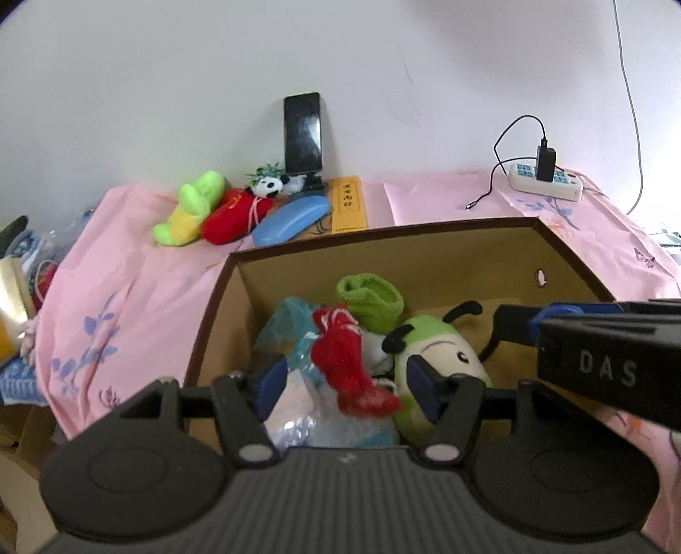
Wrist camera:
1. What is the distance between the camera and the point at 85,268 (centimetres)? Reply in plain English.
The point at 85,268 appears at a camera distance of 43.6 cm.
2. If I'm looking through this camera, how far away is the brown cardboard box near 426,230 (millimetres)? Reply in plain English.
The brown cardboard box near 426,230 is at a depth of 287 mm.
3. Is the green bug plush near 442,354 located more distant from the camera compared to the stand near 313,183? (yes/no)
No.
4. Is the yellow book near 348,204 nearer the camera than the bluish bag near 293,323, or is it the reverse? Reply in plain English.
The nearer to the camera, of the yellow book near 348,204 and the bluish bag near 293,323, is the bluish bag.
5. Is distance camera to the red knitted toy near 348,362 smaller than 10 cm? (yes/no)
No.
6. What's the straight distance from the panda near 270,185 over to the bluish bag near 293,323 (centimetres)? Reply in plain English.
From the panda near 270,185 to the bluish bag near 293,323 it is 33.8 cm.
